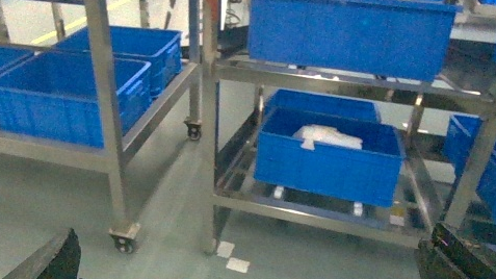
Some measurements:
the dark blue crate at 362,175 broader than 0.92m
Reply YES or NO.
NO.
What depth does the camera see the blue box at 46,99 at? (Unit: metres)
1.24
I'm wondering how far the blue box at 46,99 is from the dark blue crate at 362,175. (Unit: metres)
0.96
